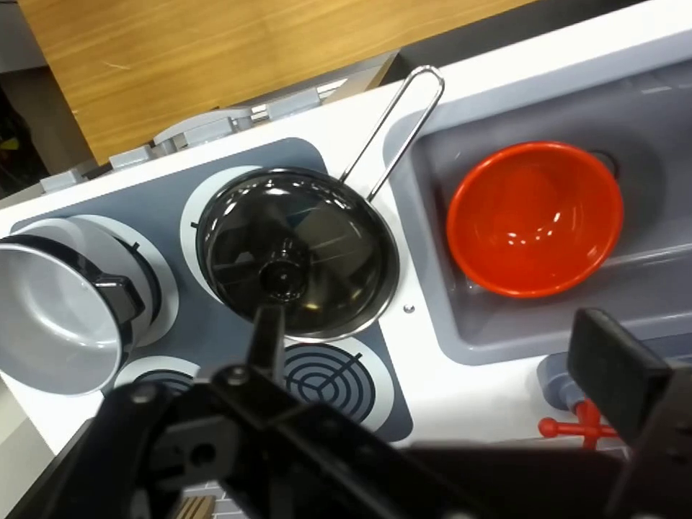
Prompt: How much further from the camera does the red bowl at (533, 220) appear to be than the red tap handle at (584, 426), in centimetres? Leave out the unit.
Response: 7.2

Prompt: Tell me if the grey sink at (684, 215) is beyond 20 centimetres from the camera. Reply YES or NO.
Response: YES

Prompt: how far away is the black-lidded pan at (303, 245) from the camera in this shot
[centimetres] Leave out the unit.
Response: 32.5

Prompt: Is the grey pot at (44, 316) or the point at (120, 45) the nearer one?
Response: grey pot at (44, 316)

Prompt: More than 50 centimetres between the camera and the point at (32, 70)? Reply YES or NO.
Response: YES

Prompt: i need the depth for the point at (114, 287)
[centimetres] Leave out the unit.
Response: 33.7

